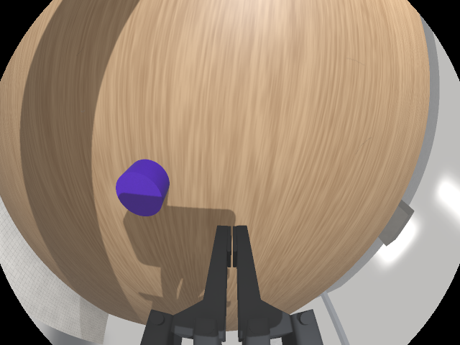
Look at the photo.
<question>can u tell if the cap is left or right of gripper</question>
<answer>Left.</answer>
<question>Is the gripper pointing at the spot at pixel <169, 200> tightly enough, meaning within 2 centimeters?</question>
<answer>No.</answer>
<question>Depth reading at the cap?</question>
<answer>Approx. 6.6 centimeters.</answer>
